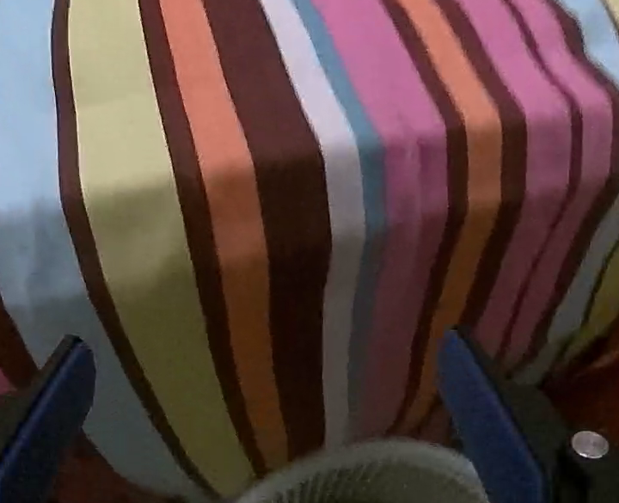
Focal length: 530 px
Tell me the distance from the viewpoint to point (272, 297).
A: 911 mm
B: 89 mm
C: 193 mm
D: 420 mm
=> C: 193 mm
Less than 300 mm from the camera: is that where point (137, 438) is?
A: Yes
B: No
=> A: Yes
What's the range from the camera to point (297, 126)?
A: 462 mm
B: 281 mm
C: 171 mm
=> C: 171 mm
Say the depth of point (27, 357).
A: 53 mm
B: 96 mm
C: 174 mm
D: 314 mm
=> C: 174 mm
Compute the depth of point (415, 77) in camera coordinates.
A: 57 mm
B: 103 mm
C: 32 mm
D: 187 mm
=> D: 187 mm
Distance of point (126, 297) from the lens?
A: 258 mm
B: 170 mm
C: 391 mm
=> B: 170 mm
